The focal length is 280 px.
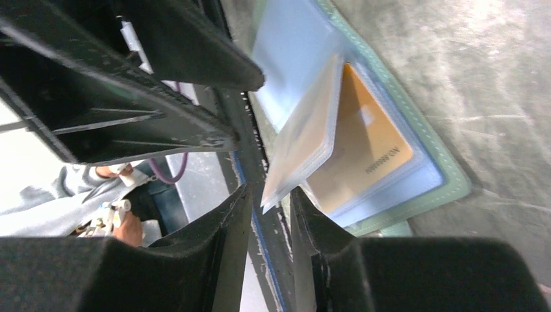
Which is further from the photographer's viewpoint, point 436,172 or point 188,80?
point 188,80

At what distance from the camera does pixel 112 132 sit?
0.144m

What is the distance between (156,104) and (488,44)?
0.129 m

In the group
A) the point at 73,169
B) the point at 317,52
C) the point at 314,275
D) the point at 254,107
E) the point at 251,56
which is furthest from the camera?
the point at 73,169

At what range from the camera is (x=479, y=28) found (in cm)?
9.5

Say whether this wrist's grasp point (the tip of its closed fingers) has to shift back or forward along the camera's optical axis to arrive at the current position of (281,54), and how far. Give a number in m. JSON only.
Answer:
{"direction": "forward", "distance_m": 0.037}

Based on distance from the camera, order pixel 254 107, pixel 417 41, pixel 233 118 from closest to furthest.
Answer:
pixel 417 41, pixel 254 107, pixel 233 118

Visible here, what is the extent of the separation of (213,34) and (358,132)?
9.3cm

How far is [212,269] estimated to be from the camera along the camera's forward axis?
0.067m

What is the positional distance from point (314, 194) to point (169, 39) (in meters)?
0.136

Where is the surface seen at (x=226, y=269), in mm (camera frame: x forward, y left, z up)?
(82, 16, -34)

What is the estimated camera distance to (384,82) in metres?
0.129

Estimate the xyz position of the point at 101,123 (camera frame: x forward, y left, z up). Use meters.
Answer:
(0.128, 0.082, 0.014)

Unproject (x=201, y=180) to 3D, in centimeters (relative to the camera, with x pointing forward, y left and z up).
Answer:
(47.5, 13.3, -4.3)

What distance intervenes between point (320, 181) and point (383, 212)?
0.047 m

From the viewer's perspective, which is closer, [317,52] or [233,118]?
[317,52]

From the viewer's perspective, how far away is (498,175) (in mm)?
104

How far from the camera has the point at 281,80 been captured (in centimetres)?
19.5

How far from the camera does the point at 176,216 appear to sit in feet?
3.252

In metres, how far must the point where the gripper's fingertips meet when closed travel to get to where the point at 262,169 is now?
0.122

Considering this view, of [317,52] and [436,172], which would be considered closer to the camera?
[436,172]

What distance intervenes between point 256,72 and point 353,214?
103 millimetres

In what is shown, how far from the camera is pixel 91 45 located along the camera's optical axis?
107 millimetres

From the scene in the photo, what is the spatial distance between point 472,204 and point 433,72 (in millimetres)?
56

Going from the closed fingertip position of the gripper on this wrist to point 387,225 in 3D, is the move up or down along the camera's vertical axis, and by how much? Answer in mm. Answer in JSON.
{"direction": "down", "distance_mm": 21}

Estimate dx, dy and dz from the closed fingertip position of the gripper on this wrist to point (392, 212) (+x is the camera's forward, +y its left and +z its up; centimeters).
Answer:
(0.4, -6.6, -1.3)

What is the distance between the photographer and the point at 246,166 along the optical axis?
0.301 m
